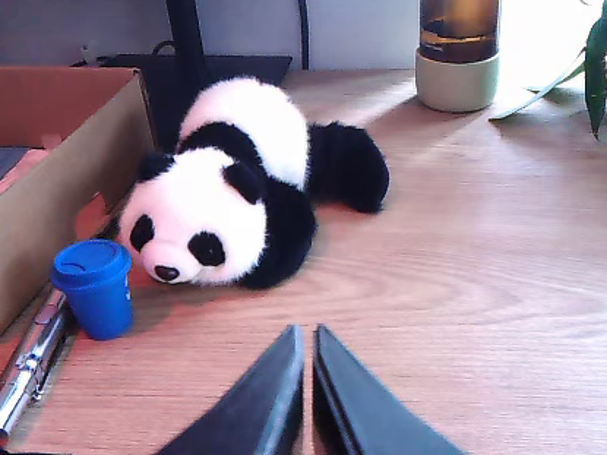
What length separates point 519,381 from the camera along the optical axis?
300 millimetres

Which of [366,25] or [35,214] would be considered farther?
[366,25]

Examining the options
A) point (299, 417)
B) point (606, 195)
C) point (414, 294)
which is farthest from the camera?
point (606, 195)

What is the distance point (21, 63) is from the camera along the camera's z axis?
0.719 metres

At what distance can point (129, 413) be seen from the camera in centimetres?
29.8

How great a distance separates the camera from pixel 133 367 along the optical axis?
0.320 metres

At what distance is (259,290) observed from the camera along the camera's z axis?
36.3 centimetres

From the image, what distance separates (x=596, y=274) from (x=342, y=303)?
0.136 meters

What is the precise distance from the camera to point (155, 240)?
1.107 ft

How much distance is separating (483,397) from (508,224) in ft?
0.455

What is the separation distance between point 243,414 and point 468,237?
31.6cm

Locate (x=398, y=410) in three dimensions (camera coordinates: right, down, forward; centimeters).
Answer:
(1.4, 2.6, 9.6)

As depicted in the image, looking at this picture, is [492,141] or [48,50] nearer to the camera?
[492,141]

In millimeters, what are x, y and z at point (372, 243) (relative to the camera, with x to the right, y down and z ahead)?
(41, 9, 393)

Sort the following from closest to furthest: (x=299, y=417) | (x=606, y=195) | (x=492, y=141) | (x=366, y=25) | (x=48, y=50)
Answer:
(x=299, y=417)
(x=606, y=195)
(x=492, y=141)
(x=366, y=25)
(x=48, y=50)

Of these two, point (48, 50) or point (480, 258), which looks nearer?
point (480, 258)

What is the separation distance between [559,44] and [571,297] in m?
0.354

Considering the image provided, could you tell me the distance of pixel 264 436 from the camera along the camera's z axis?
89mm

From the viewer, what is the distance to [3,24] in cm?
69.6

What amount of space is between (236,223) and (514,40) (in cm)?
40.5

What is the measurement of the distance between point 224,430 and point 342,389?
0.068 feet

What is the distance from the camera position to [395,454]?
0.084 m

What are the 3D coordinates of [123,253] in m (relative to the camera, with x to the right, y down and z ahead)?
(-0.089, 0.013, 0.329)
